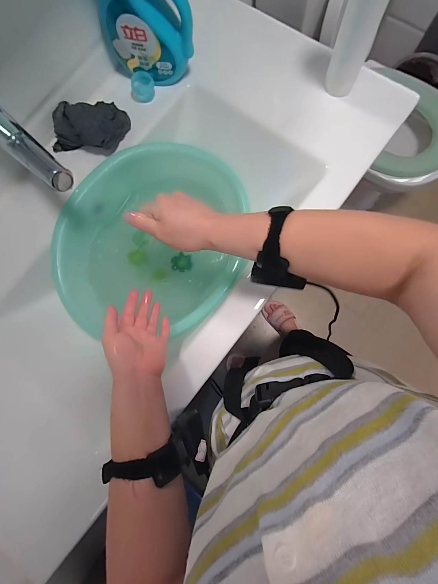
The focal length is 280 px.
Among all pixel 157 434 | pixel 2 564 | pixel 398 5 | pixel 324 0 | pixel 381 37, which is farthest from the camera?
pixel 381 37

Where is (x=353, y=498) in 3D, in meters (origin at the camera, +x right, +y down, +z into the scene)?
(0.081, 0.125, 0.167)

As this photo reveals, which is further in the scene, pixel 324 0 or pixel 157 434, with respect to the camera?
pixel 324 0

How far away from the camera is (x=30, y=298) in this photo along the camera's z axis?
1.784ft

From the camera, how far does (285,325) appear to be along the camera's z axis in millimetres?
1223

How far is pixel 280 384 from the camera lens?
33.3 centimetres

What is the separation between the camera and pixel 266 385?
1.097 ft

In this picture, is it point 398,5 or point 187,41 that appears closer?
point 187,41

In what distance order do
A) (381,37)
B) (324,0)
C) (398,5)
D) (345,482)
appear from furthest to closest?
(381,37), (398,5), (324,0), (345,482)

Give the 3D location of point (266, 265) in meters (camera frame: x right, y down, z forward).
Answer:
(0.062, -0.035, 0.365)

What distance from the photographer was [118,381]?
34.3 centimetres

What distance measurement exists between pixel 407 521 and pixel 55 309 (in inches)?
23.99

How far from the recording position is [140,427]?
0.317 metres

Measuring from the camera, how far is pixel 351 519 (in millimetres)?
161

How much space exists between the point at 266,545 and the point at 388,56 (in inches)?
72.16

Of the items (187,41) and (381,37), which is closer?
(187,41)

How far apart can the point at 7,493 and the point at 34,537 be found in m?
0.083

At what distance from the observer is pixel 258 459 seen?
0.825 ft

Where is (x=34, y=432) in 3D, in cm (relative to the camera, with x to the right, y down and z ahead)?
(-35.5, 27.1, 53.4)

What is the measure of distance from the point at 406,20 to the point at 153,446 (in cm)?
173.1

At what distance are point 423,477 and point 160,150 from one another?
0.560 meters

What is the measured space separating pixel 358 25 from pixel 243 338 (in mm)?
1113

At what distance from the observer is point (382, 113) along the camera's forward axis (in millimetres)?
473
